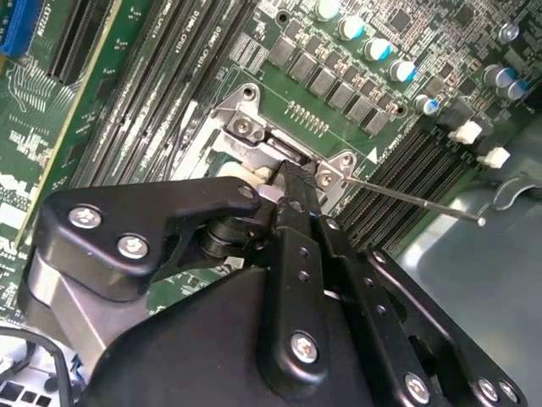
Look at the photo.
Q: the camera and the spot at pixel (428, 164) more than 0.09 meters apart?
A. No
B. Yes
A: B.
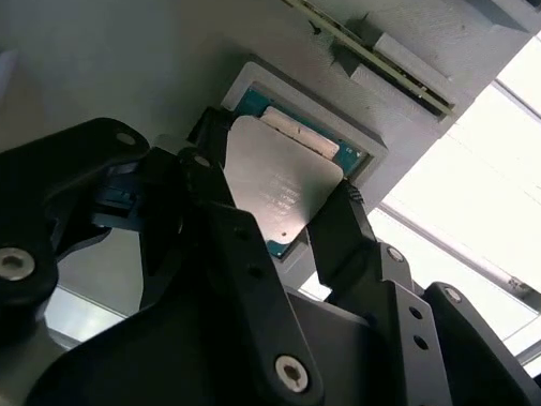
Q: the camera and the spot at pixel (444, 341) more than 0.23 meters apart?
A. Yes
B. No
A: B.
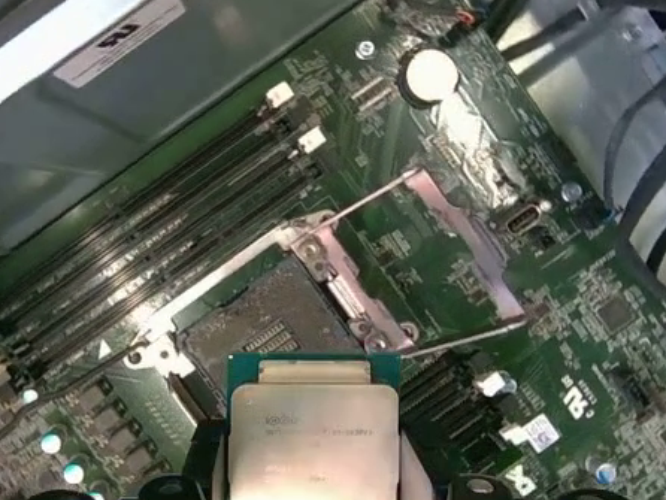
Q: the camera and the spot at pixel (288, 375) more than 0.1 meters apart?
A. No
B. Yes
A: B.
